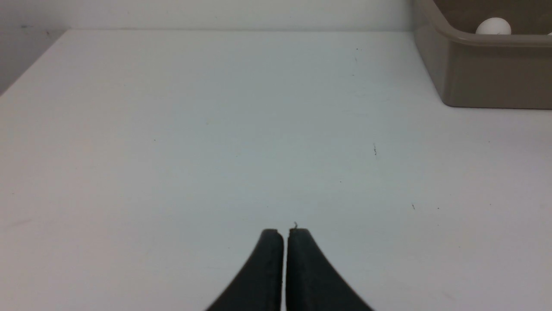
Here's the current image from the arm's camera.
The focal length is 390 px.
The point at <536, 110> from the point at <204, 187>, distance?
Options: 34 centimeters | 9 centimeters | 18 centimeters
34 centimeters
Give me the depth of the point at <536, 110>.
Options: 40 centimeters | 63 centimeters
40 centimeters
Measure the point at <77, 80> to the point at <280, 78>, straight line.
Options: 23 centimeters | 5 centimeters | 10 centimeters | 50 centimeters
23 centimeters
